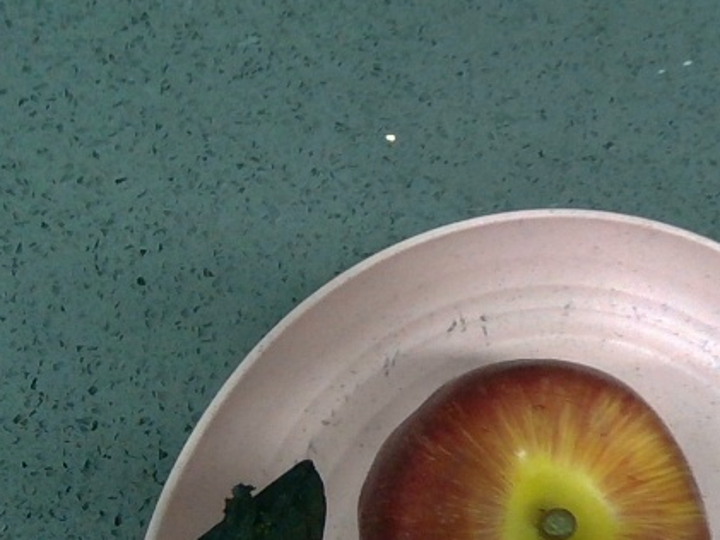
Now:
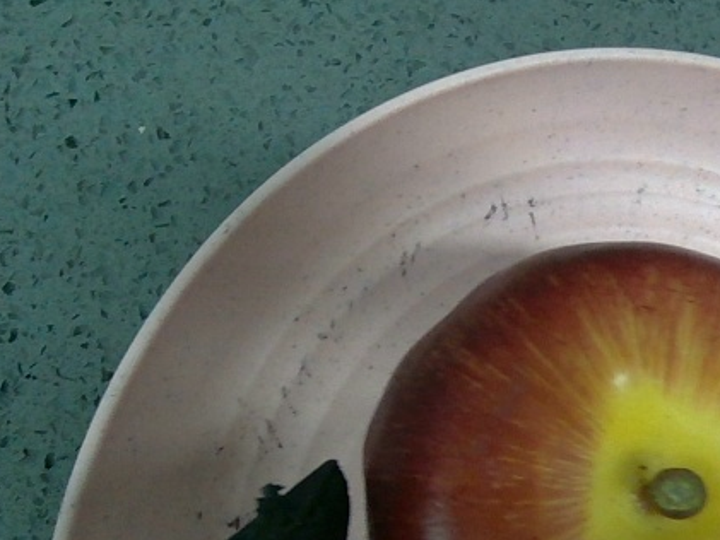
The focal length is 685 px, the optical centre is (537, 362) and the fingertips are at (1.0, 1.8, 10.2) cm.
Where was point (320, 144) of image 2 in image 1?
[324, 287]
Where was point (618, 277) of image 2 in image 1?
[523, 387]
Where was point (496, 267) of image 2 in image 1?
[455, 369]
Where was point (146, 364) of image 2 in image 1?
[200, 447]
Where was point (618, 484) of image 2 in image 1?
[523, 519]
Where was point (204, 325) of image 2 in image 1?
[240, 417]
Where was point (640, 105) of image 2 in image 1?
[562, 246]
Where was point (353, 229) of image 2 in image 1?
[348, 343]
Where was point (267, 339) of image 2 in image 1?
[285, 425]
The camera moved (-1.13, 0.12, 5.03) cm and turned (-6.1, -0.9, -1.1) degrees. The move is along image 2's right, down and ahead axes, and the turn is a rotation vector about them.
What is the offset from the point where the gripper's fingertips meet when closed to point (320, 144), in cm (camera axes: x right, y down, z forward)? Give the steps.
In image 1: (324, 287)
Lens distortion: small
Without the rotation = (324, 287) rotated by (6.1, 0.9, 1.1) degrees = (334, 209)
Parallax in y = 209 − 144 = 65 px
Pixels from centre = 209 − 362 = -153 px
Depth = (focal length × move down − pixels from centre × move ahead) / parallax = (685 × 0.12 − (-153) × 5.03) / 65 = (82.2 − (-769.59)) / 65 = 851.79 / 65 = 13.1 cm
Right of the camera = (x − centre x) × depth / focal length = (320 − 537) × 13.1 / 685 = -4.1 cm
Down from the camera = (y − centre y) × depth / focal length = (144 − 362) × 13.1 / 685 = -4.2 cm
From the fingertips = (right, down, depth) − fingertips = (-4.1, -4.2, 13.1) − (1.0, 1.8, 10.2) = (-5.1, -6.0, 2.9) cm
Is that point where the fingertips would close? no
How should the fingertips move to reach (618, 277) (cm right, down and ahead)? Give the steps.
In image 1: (523, 387)
Lens distortion: small
Without the rotation = (523, 387) rotated by (6.1, 0.9, 1.1) degrees = (534, 314)
Parallax in x = 534 − 618 = -84 px
Pixels from centre = 534 − 537 = -3 px
Depth = (focal length × move right − pixels from centre × move ahead) / parallax = (685 × (-1.13) − (-3) × 5.03) / (-84) = (-774.05 − (-15.09)) / (-84) = -758.96 / (-84) = 9.0 cm
Right of the camera = (x − centre x) × depth / focal length = (618 − 537) × 9.0 / 685 = 1.1 cm
Down from the camera = (y − centre y) × depth / focal length = (277 − 362) × 9.0 / 685 = -1.1 cm
From the fingertips = (right, down, depth) − fingertips = (1.1, -1.1, 9.0) − (1.0, 1.8, 10.2) = (0.1, -2.9, -1.2) cm
Is that point where the fingertips would close? no
